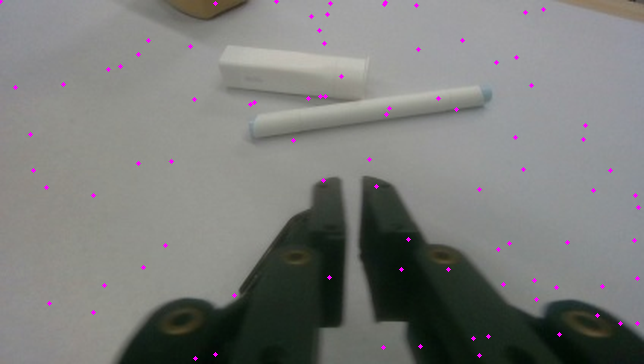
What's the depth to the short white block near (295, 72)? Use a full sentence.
The estimated depth of the short white block near (295, 72) from the camera is 8 in.

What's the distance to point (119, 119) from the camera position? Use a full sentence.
Point (119, 119) lies at roughly 8 in from the camera.

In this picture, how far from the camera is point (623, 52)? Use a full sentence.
Measured from the camera, point (623, 52) is 10 in away.

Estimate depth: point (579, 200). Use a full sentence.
Looking through the camera, point (579, 200) is about 7 in away.

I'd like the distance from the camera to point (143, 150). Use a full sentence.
The camera is separated from point (143, 150) by 7 in.

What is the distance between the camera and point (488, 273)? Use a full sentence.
The depth of point (488, 273) is 6 in.

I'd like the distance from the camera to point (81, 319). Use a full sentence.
Seen from the camera, point (81, 319) lies at a depth of 5 in.

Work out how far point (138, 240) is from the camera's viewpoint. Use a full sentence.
Point (138, 240) appears at a camera distance of 6 in.

